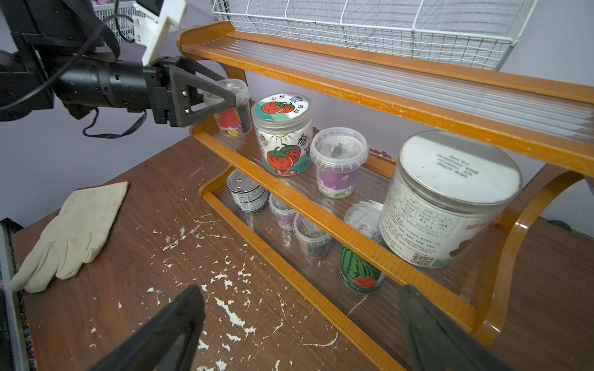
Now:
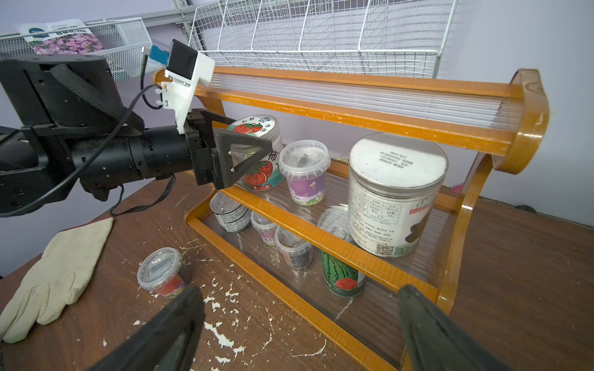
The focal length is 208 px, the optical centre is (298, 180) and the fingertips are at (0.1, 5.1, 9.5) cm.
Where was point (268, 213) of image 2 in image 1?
[290, 199]
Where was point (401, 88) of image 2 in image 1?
[459, 79]
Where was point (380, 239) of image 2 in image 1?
[421, 249]
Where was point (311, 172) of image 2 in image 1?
[347, 165]
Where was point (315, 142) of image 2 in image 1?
[352, 131]
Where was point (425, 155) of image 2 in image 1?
[493, 166]
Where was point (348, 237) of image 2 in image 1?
[377, 238]
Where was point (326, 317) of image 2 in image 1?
[339, 310]
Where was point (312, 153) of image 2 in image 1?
[347, 142]
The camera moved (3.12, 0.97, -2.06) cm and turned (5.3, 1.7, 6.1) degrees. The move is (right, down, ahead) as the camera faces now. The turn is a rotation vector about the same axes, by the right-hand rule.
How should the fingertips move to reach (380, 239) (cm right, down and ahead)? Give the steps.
In image 1: (421, 249)
Lens distortion: small
With the camera's turn undone = (421, 249) rotated by (-5.3, -1.7, -6.1) degrees = (424, 256)
Shift in x = 424 - 380 = 44 px
Pixels from centre = 424 - 298 = 126 px
Depth = (focal length * move right - pixels from centre * move ahead) / shift = (208 * 3.12 - 126 * (-2.06)) / 44 = (648.96 - (-259.56)) / 44 = 908.52 / 44 = 20.6 cm
Right of the camera: about 8.2 cm
Down from the camera: about 5.5 cm
Offset = (right, down, depth) - fingertips = (8.2, 5.5, 20.6) - (0.1, 5.1, 9.5) = (8.1, 0.4, 11.1) cm
Between the fingers? no
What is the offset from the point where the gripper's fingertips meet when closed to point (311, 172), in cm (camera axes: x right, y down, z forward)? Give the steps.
In image 1: (347, 165)
Lens distortion: small
With the camera's turn undone = (347, 165) rotated by (-5.3, -1.7, -6.1) degrees = (340, 180)
Shift in x = 340 - 311 = 29 px
Pixels from centre = 340 - 298 = 42 px
Depth = (focal length * move right - pixels from centre * move ahead) / shift = (208 * 3.12 - 42 * (-2.06)) / 29 = (648.96 - (-86.52)) / 29 = 735.48 / 29 = 25.4 cm
Right of the camera = (x - centre x) * depth / focal length = (311 - 298) * 25.4 / 208 = 1.6 cm
Down from the camera = (y - centre y) * depth / focal length = (172 - 180) * 25.4 / 208 = -1.0 cm
Offset = (right, down, depth) - fingertips = (1.6, -1.0, 25.4) - (0.1, 5.1, 9.5) = (1.5, -6.1, 15.9) cm
Between the fingers? no
